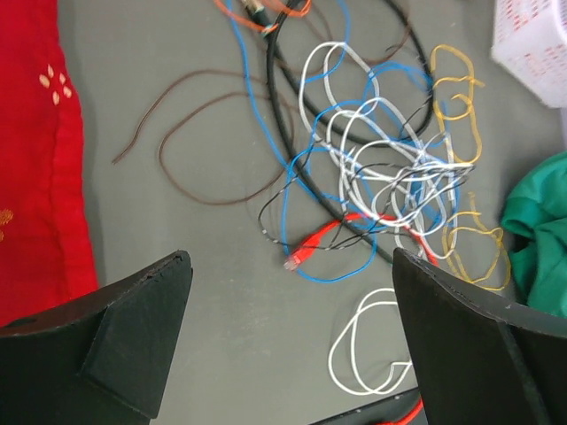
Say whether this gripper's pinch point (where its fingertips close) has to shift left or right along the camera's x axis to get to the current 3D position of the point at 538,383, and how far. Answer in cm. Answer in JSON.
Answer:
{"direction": "right", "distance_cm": 4.3}

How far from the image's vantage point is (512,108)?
556 millimetres

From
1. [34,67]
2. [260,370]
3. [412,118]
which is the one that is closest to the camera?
[34,67]

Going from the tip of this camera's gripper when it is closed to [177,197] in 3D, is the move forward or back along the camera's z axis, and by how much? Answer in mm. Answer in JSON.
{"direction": "forward", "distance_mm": 124}

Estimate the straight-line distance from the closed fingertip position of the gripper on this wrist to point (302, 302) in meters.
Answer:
0.18

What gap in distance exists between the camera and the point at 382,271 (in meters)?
0.37

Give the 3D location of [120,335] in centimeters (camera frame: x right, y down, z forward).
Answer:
(-4.3, 3.1, 8.8)

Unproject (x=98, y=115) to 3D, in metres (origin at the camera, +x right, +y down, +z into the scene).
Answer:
(-0.138, -0.071, 0.250)

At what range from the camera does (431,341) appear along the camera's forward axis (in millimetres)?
106

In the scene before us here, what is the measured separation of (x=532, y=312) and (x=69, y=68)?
29.7 cm

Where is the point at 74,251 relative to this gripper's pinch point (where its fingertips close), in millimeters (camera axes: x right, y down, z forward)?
(-137, 6, 70)

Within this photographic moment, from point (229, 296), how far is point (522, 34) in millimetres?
536

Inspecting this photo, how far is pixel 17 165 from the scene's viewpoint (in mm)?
192

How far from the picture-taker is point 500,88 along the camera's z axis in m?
0.55

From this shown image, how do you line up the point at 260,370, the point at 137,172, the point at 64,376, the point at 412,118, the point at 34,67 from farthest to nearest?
the point at 412,118
the point at 260,370
the point at 137,172
the point at 34,67
the point at 64,376

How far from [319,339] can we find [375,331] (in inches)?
2.79

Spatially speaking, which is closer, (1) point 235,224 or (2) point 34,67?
(2) point 34,67

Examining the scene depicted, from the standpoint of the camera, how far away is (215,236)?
0.28 m

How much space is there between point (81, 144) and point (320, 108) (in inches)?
8.68

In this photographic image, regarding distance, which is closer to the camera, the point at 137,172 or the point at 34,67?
the point at 34,67

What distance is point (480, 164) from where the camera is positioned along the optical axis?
0.49 metres

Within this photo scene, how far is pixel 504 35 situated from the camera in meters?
0.52

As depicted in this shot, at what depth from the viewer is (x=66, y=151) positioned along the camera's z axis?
21.9cm

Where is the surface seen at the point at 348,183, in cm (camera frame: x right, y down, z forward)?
(6.3, -3.1, 36.1)

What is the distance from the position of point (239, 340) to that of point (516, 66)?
0.58 meters

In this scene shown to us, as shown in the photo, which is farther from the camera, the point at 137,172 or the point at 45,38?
the point at 137,172

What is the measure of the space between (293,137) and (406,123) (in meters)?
0.16
